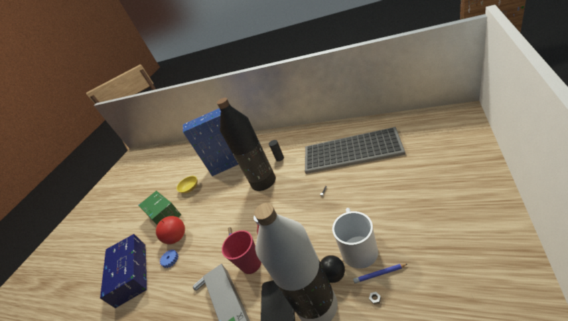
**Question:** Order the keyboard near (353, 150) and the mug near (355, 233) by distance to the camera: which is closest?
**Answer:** mug

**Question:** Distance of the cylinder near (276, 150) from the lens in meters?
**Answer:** 1.000

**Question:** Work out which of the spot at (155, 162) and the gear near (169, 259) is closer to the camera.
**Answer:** gear near (169, 259)

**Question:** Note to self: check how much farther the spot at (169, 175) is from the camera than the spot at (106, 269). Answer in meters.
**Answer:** 0.379

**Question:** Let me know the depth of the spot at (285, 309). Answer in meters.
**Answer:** 0.624

